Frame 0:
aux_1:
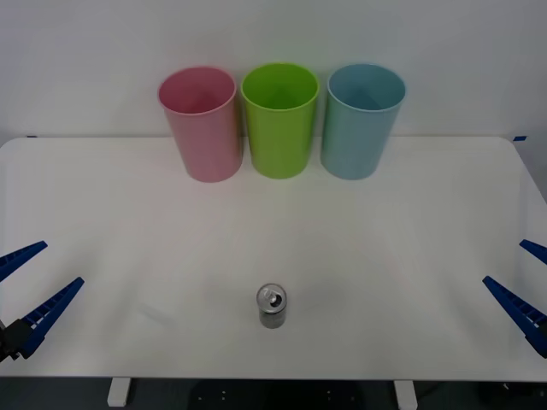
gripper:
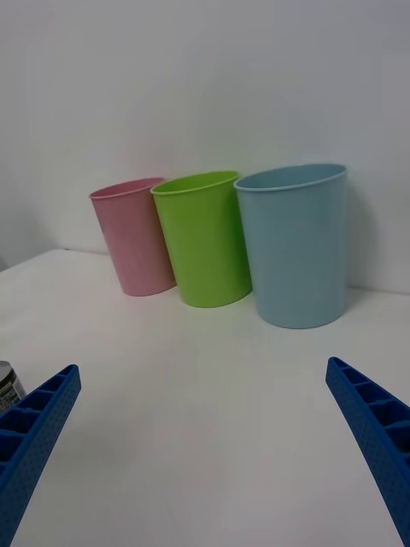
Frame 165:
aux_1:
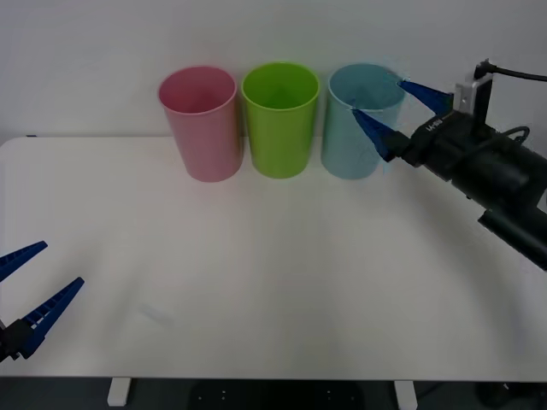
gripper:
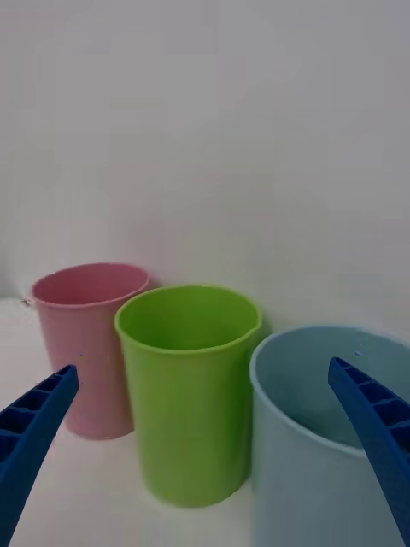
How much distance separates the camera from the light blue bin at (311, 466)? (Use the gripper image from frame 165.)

9.0 inches

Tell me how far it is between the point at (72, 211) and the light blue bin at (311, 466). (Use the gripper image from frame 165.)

22.4 inches

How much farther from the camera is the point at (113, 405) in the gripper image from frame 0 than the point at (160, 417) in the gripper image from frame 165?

3.5 inches

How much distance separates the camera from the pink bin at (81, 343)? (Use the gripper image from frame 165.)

16.9 inches

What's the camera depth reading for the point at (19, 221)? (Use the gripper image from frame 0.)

50.3 inches

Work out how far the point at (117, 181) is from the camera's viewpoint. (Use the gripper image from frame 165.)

20.6 inches

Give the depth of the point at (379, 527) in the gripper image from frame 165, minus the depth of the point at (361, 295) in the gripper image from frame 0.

-13.6 inches

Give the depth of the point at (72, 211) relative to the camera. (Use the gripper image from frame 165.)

24.7 inches

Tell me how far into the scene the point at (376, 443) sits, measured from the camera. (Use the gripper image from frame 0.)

3.8 inches

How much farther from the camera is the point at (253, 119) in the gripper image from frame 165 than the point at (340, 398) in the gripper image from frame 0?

9.0 inches

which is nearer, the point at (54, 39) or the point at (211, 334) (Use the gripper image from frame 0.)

the point at (211, 334)

